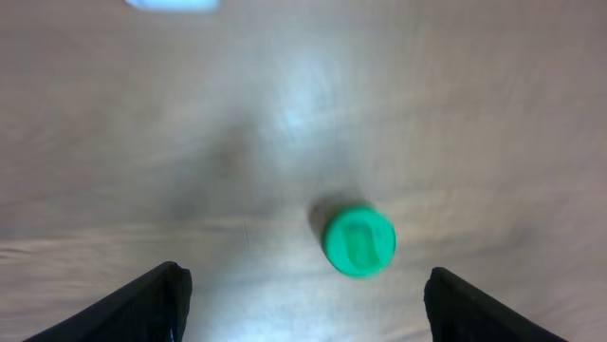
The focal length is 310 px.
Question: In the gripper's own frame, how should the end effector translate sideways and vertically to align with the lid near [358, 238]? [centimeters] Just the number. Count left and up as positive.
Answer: [-4.9, -10.3]

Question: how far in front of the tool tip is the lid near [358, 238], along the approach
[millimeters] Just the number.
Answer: 151

